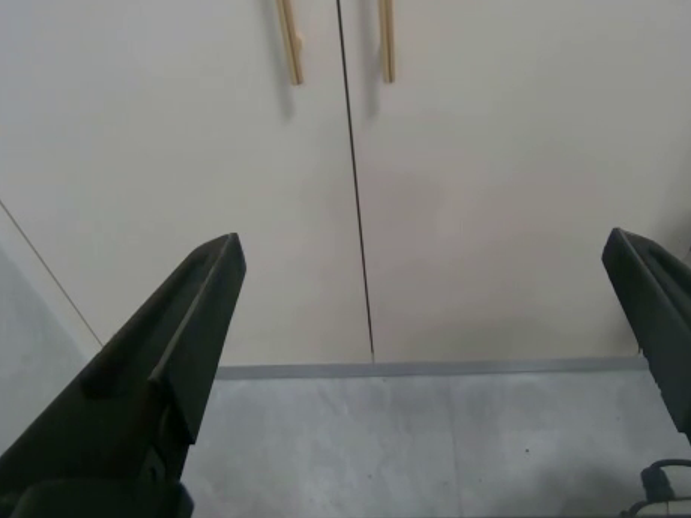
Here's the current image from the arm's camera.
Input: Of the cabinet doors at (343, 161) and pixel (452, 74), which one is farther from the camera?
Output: The cabinet doors at (343, 161) is deeper.
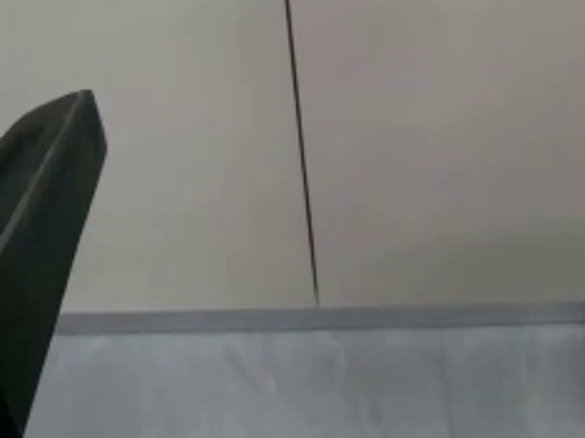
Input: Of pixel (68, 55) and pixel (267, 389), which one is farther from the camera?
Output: Pixel (267, 389) is deeper.
